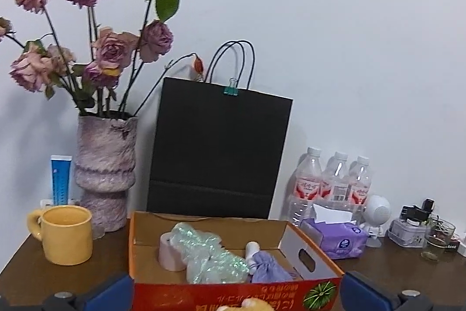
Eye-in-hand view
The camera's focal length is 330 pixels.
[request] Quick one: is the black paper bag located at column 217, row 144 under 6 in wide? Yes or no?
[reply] no
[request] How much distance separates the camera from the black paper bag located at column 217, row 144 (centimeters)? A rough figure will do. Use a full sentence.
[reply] The distance from the camera to the black paper bag located at column 217, row 144 is 63 cm.
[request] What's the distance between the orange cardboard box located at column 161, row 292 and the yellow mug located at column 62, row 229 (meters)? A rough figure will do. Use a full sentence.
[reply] The direct distance between the orange cardboard box located at column 161, row 292 and the yellow mug located at column 62, row 229 works out to 0.22 m.
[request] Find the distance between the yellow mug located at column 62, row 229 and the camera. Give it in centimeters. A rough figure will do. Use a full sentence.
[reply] Measured from the camera, the yellow mug located at column 62, row 229 is 48 cm away.
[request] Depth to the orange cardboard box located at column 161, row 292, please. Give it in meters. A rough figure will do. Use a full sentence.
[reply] Along the camera's viewing axis, the orange cardboard box located at column 161, row 292 is 0.41 m out.
